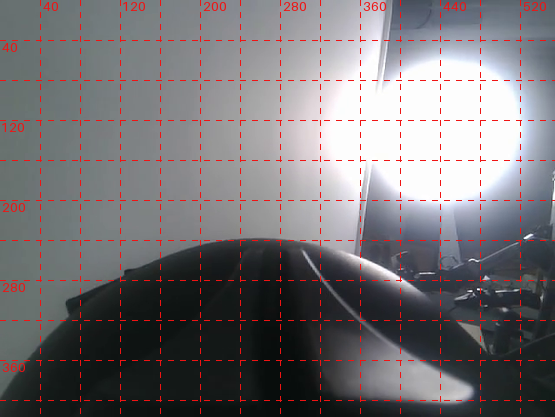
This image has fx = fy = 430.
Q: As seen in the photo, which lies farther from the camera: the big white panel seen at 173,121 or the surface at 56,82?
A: big white panel seen at 173,121
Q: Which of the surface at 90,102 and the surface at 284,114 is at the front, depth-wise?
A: surface at 90,102
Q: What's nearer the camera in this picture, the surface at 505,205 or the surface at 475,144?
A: surface at 475,144
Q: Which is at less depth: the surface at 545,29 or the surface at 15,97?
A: surface at 15,97
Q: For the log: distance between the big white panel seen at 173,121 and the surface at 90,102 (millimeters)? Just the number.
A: 131
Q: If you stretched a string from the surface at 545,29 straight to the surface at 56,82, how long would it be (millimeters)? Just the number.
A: 3268
